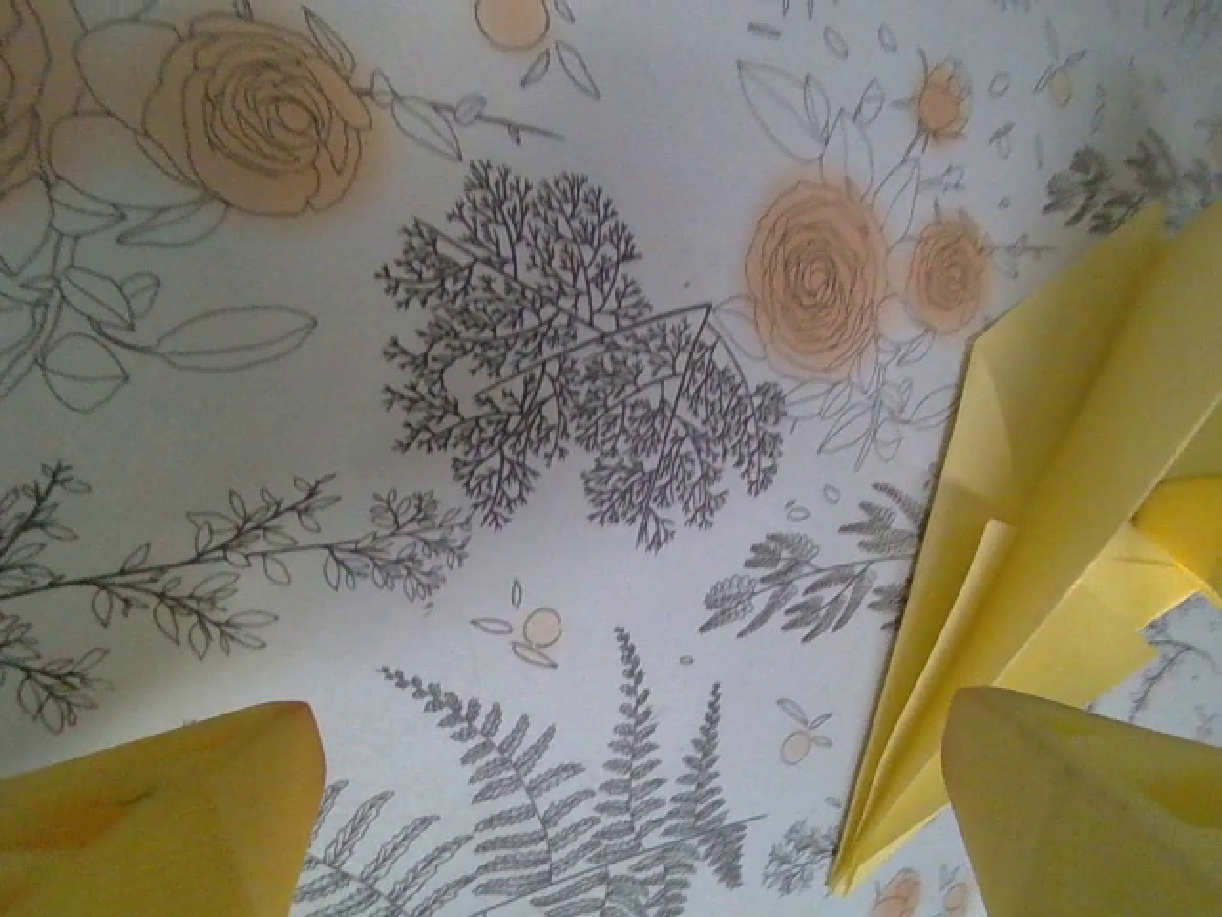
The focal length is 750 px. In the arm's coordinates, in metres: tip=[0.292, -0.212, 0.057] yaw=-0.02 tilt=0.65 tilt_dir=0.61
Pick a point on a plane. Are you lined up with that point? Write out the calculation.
Plane: at (1041, 554)
Spot straight below the gripper: (504, 641)
Error right in the image ≈ 0.125 m
Error up in the image ≈ 0.004 m
Image right, in the arm's axes = (cos(yaw), sin(yaw)) = (cos(-0.02), sin(-0.02)) = (1.000, -0.020)
Image up, in the arm's axes = (-sin(yaw), cos(yaw)) = (0.020, 1.000)
Move = error right * image right + error up * image up = 0.125 * (1.000, -0.020) + 0.004 * (0.020, 1.000) = (0.125, 0.002) m
Goal = tip + move = (0.292, -0.212) + (0.125, 0.002) = (0.417, -0.210) m
Distance to move = sqrt(0.125^2 + 0.002^2) = 0.125 m
Lined up (within 0.02 m)? 0.125 >= 0.02, so no
